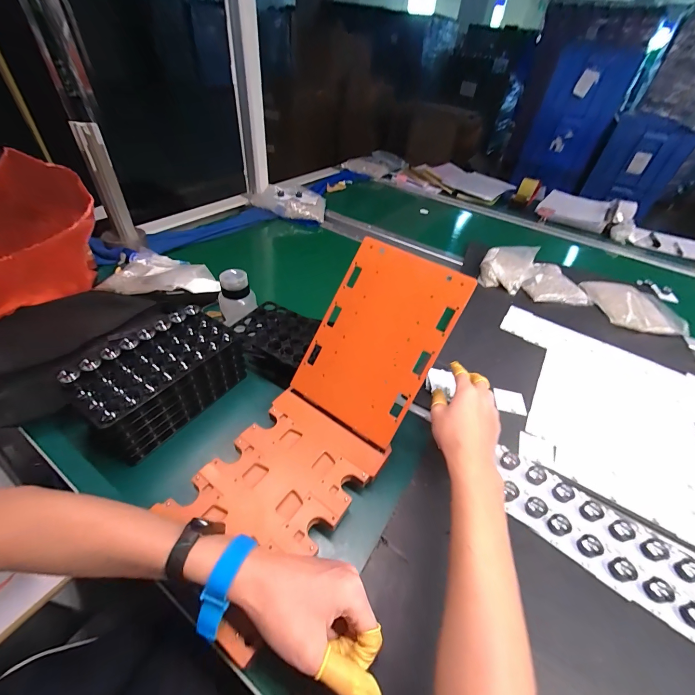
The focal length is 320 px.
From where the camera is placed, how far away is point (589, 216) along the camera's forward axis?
1116mm

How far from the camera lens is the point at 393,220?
1.22 meters

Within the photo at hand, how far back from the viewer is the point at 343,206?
3.936 feet

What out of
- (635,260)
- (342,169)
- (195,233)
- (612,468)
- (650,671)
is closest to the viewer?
(650,671)

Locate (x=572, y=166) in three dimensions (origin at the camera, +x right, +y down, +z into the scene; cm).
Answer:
(137.4, -110.6, 195.0)

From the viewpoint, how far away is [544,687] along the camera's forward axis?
28.8 centimetres

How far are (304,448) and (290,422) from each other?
4.2 centimetres

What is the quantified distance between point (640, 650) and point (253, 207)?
1.16 m

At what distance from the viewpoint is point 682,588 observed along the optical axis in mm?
347

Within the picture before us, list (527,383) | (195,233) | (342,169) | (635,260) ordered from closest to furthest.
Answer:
(527,383) → (195,233) → (635,260) → (342,169)

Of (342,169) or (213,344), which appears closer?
(213,344)

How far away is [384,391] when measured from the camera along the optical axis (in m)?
0.40

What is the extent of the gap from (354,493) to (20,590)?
52.2cm

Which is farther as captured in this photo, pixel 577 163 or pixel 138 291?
pixel 577 163

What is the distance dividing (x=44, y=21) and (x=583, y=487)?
2167mm

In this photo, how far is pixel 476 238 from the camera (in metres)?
1.17

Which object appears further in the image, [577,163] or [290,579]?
[577,163]

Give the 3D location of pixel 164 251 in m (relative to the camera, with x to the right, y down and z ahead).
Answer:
(-0.433, -0.226, 0.757)

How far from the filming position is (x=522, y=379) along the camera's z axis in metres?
0.56

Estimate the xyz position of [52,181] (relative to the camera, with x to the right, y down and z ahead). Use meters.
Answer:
(-0.455, -0.256, 0.493)

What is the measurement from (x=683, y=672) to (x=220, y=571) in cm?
44.1

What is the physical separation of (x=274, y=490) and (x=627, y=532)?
1.359ft

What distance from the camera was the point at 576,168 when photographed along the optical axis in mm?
1943
